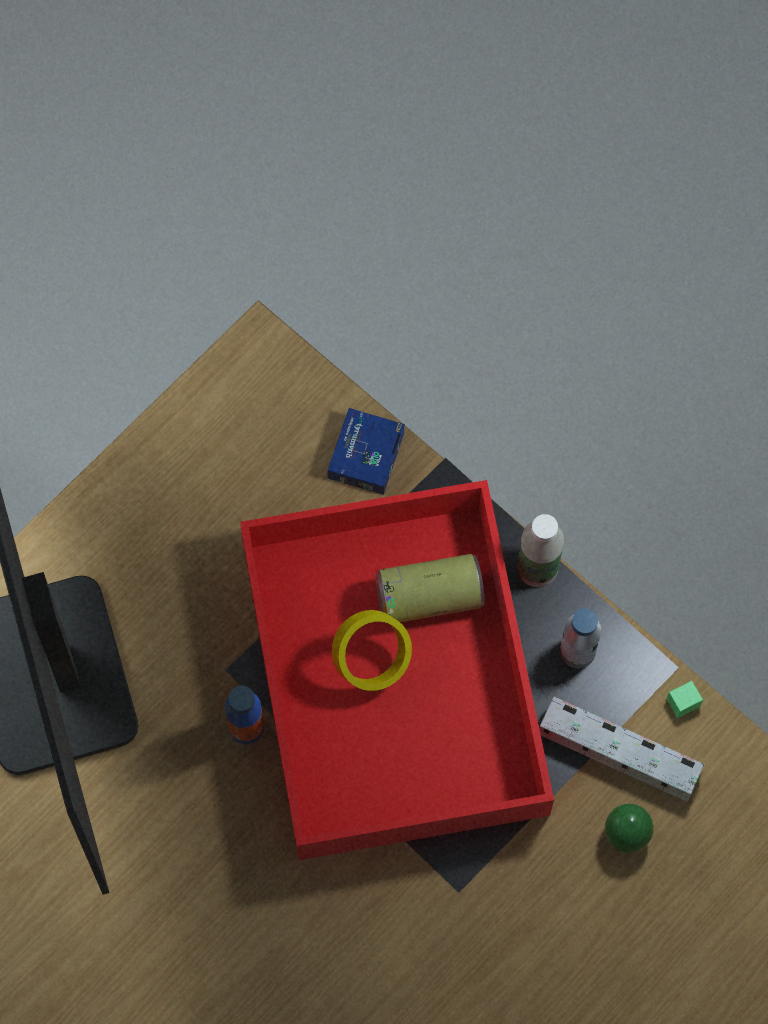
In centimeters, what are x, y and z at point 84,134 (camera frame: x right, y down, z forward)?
(-49.0, -61.7, 443.3)

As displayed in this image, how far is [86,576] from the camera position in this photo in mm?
3278

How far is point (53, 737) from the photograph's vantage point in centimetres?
269.6

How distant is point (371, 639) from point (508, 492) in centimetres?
100.3

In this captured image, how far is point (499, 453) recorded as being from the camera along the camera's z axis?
424.4 cm

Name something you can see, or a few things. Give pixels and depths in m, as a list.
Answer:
- box (366, 451): 3.314 m

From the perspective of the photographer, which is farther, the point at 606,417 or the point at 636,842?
the point at 606,417

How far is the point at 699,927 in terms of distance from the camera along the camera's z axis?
3.14m

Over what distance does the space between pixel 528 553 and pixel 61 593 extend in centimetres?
56.6

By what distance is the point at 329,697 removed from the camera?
127.28 inches

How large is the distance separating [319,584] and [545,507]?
3.256 feet

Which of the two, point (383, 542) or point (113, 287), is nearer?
point (383, 542)

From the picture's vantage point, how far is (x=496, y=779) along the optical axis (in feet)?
10.50

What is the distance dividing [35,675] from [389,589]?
0.61 m

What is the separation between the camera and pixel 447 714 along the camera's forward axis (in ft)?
10.59

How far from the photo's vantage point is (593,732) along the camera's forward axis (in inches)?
125.39

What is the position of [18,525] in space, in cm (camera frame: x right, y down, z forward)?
(-56.6, 2.1, 419.9)
